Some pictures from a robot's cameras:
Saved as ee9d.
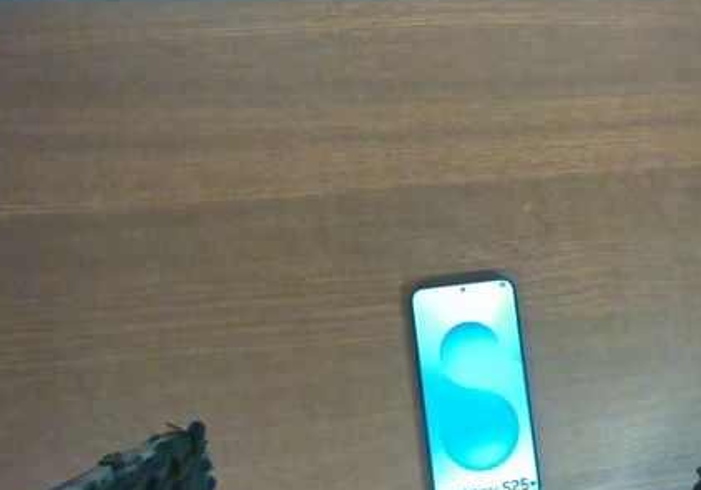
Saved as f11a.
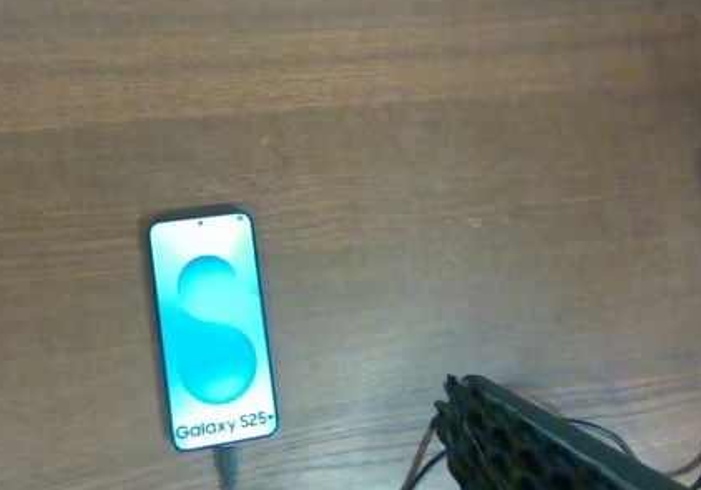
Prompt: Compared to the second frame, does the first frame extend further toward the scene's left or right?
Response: left

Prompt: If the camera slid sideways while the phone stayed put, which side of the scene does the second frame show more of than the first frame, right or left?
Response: right

